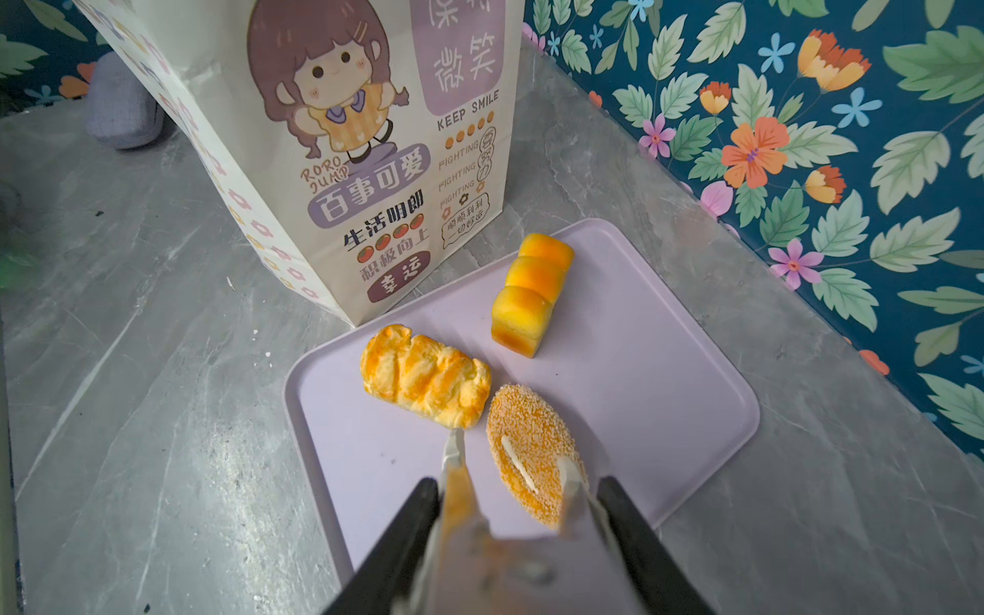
distance, fingertips to the orange blocky loaf: 20.9 cm
remaining stroke from the jaw tips to the braided glazed roll at pixel (426, 377): 16.4 cm
the golden seeded oval roll at pixel (527, 441) side-to-side offset from the jaws: right by 1.3 cm
distance camera to the golden seeded oval roll at pixel (527, 441): 26.1 cm
